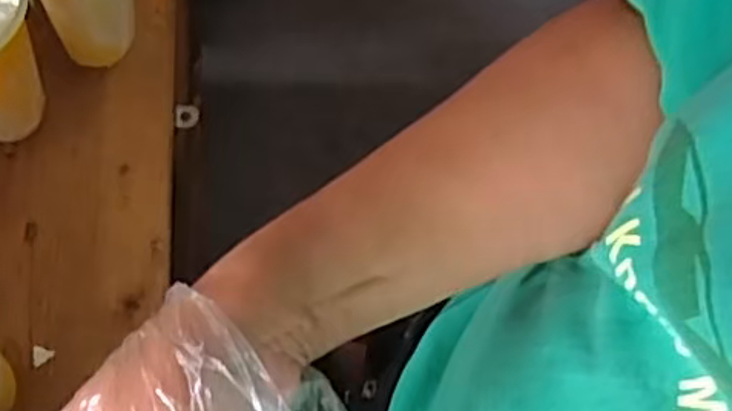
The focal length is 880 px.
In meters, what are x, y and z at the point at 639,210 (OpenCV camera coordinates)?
(0.085, 0.003, 0.306)

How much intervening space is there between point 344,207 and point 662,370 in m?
0.125

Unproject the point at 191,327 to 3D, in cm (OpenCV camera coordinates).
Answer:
(-6.2, 4.3, 30.2)

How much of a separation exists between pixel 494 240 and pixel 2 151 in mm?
441

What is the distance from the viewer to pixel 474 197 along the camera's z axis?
359 mm

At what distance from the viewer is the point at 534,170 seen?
36.5 centimetres

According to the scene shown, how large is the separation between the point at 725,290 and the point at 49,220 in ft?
1.646

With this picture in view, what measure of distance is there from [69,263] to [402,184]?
0.355m

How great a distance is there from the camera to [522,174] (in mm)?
363

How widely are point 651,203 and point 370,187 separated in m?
0.106

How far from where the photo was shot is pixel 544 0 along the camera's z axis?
6.330ft

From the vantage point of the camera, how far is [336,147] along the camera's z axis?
4.645 feet

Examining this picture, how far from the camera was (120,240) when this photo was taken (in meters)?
0.637

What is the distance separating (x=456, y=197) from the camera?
358 mm

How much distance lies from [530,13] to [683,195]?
166.3 centimetres

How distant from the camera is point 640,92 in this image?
37.4cm

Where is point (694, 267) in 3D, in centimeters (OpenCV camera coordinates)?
(9.2, 1.9, 27.6)

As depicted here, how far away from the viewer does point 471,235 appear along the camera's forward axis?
0.363 m
